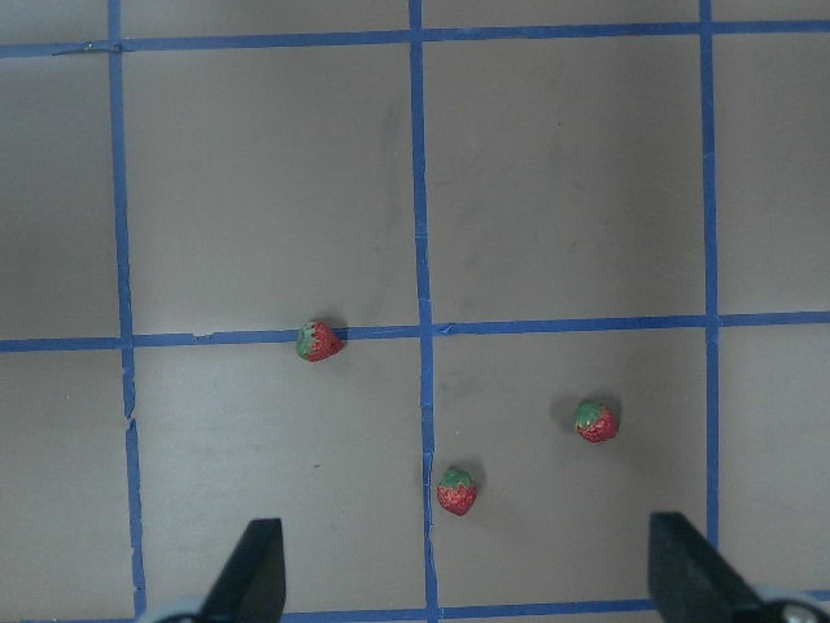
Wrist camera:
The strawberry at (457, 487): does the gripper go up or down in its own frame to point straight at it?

down

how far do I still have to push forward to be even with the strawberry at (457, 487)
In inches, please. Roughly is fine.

12 in

